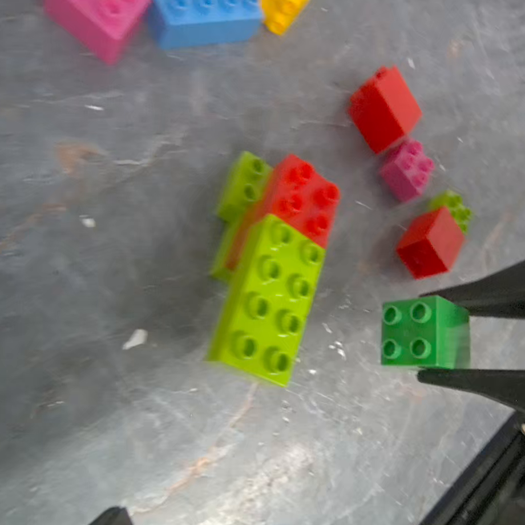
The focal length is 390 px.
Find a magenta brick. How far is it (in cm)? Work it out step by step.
Location: (406, 169)
Opposite edges: (393, 149), (423, 193)
Apparent size = √((423 − 393)² + (193 − 149)²) = 53 px
Real size ≈ 3.9 cm
Depth = focal length × real size ÷ apparent size = 390 × 3.9 ÷ 53 = 28.7 cm
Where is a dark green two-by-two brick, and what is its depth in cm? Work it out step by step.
Location: (406, 330)
Opposite edges: (380, 332), (469, 332)
Apparent size = 469 − 380 = 89 px
Real size ≈ 4.6 cm
Depth = focal length × real size ÷ apparent size = 390 × 4.6 ÷ 89 = 20.2 cm
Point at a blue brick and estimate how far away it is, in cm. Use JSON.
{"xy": [204, 5], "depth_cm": 19.8}
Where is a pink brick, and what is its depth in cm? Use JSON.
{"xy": [95, 8], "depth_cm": 17.0}
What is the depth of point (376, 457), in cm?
26.4
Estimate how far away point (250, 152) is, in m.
0.232
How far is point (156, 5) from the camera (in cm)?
19.0
